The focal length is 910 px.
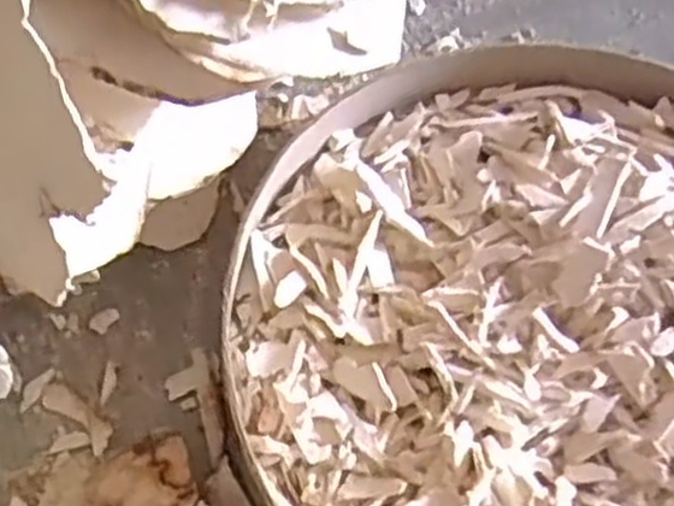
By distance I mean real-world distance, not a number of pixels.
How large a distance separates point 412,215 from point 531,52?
0.12 metres

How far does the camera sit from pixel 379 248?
431 millimetres

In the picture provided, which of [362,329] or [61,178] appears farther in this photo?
[362,329]

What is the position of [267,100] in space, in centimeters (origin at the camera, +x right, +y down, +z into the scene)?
(-3.8, -8.3, 48.9)

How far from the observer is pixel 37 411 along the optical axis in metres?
0.40

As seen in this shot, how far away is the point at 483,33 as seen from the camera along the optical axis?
519mm

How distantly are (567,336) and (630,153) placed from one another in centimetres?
9.9

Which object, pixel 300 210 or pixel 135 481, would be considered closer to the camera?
pixel 135 481

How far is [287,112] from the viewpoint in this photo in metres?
0.48

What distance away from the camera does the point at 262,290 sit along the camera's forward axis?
415mm

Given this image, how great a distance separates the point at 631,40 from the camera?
523mm

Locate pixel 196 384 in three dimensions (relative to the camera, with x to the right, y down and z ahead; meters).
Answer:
(-0.064, 0.060, 0.411)

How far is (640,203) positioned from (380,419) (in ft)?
0.51

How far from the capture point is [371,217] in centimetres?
42.5

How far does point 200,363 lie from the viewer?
0.41 m

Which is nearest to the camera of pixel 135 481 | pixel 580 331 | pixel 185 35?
pixel 185 35

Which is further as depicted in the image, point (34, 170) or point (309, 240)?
point (309, 240)

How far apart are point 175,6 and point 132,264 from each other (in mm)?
169

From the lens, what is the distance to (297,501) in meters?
0.38

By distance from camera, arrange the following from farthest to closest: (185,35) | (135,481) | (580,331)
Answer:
(580,331) > (135,481) > (185,35)

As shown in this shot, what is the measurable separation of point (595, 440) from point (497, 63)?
0.20 metres

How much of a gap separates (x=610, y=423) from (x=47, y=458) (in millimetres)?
243

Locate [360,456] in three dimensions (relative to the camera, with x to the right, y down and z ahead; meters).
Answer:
(0.009, 0.083, 0.378)
